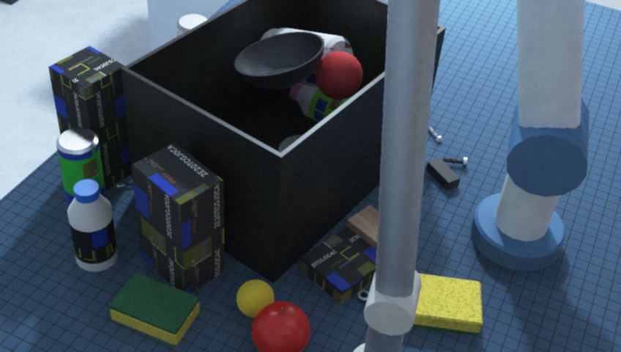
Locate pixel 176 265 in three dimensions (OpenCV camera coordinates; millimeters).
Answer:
(-168, 112, 1006)

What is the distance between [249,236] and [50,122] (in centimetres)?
174.6

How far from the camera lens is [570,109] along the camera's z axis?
96.4 centimetres

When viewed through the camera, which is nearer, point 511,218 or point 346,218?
point 511,218

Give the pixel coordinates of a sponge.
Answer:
(449,305)

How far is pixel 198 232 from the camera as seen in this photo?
0.98 metres

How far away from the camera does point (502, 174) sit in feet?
4.12

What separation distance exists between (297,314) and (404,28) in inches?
17.28

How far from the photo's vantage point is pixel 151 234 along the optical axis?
101.9 cm

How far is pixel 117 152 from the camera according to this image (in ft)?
3.76

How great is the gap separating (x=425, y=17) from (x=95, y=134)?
1.905ft

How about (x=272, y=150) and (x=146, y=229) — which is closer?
(x=272, y=150)

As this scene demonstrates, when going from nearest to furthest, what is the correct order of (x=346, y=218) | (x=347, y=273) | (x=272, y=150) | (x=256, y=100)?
(x=272, y=150), (x=347, y=273), (x=346, y=218), (x=256, y=100)

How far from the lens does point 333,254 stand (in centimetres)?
107.0

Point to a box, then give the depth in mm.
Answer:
(180, 217), 936 mm

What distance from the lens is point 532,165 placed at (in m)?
1.00

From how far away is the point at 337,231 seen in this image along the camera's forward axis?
1.14 m

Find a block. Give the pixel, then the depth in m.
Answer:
[443,174], 1.222 m

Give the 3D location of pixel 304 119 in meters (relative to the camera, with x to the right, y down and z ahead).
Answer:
(-0.010, -0.093, 1.321)

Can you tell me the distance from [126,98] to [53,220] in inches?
8.32
